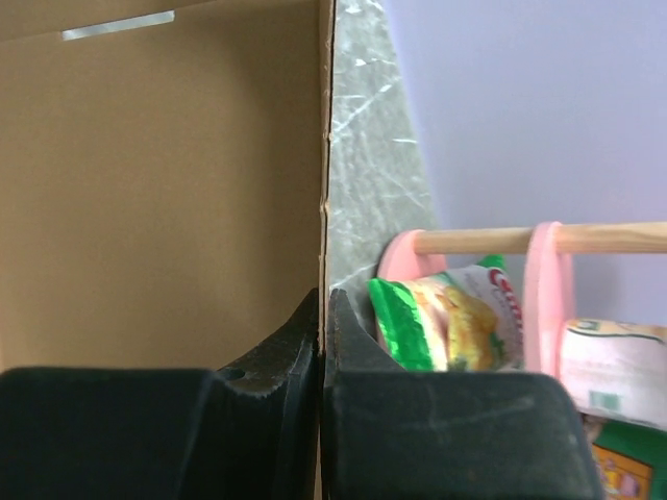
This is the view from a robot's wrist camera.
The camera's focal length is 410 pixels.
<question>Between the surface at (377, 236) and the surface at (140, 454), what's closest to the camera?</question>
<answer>the surface at (140, 454)</answer>
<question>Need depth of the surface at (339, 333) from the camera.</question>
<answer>9.8 cm</answer>
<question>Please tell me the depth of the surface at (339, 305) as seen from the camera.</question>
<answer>12.3 cm</answer>
